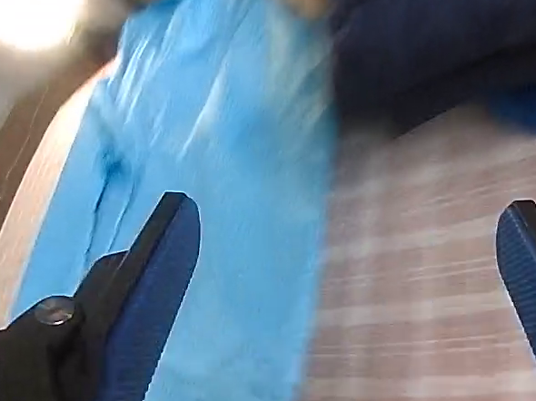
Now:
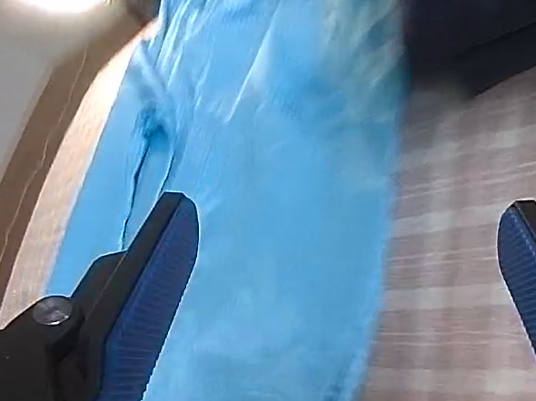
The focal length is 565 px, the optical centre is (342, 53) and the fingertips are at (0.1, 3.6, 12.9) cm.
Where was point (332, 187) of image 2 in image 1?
[273, 218]
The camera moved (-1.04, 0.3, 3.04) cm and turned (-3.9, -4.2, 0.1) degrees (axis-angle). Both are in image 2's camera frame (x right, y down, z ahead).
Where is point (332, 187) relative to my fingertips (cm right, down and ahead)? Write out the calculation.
Match in image 1: (273, 218)
Lens distortion: too large to triangulate
Estimated depth ≈ 30.2 cm
Right of the camera ≈ -0.6 cm
Down from the camera ≈ 7.3 cm
Offset = (right, down, depth) − fingertips = (-0.6, 7.3, 30.2) − (0.1, 3.6, 12.9) = (-0.7, 3.7, 17.3) cm
Is that point where the fingertips would close? no
